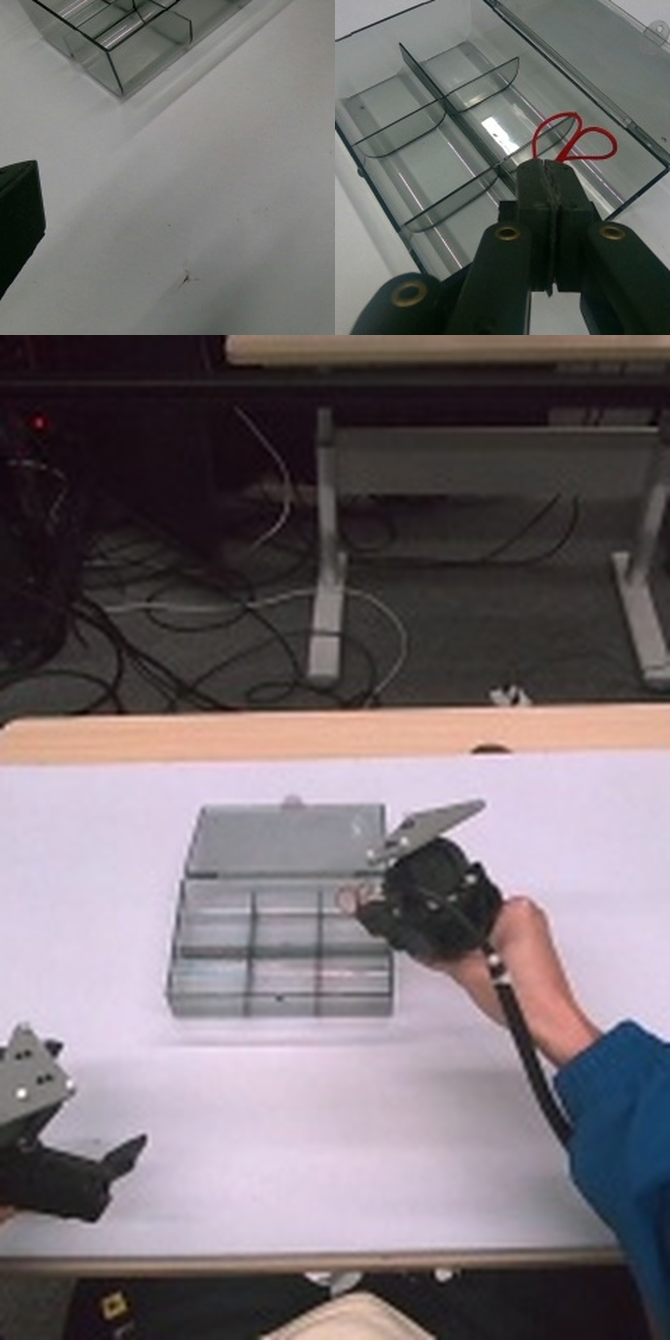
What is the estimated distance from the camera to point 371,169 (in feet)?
0.65

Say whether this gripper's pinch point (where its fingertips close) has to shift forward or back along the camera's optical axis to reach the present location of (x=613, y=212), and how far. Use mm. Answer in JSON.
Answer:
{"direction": "forward", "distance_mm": 61}

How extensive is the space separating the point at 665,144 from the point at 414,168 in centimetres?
16.9

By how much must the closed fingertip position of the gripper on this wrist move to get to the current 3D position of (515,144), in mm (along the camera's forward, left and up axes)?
(93, 5, 22)

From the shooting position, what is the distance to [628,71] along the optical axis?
0.23 meters

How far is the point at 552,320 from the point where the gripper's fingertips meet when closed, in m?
0.09

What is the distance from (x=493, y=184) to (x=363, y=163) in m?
0.09

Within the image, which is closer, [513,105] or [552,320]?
[552,320]

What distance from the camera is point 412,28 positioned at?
214 millimetres

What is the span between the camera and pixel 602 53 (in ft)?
0.80

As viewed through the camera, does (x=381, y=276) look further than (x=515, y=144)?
No

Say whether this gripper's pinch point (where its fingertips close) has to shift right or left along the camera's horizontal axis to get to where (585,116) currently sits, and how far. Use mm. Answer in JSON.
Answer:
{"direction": "right", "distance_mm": 45}

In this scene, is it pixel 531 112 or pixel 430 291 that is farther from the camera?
pixel 531 112

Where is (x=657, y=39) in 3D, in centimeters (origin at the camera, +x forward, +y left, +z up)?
(24.9, -13.2, 10.8)

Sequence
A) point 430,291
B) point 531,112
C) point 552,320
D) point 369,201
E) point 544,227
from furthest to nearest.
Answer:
point 531,112 → point 369,201 → point 552,320 → point 544,227 → point 430,291

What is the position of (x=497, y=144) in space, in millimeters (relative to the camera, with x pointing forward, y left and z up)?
(205, 3, 15)

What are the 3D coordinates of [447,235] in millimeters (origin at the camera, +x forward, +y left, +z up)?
(178, 32, -39)

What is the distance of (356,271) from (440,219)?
0.05m

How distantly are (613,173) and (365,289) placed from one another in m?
0.16

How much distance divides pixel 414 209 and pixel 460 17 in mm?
150

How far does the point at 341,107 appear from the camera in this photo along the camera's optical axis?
8.79 inches

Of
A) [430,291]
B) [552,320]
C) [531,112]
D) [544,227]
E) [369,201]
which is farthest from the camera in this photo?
[531,112]

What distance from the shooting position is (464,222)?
0.594 ft

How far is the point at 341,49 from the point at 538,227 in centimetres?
18.4

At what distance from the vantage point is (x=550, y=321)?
0.16 meters

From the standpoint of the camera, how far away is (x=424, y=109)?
0.20 metres

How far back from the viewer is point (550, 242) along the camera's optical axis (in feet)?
0.26
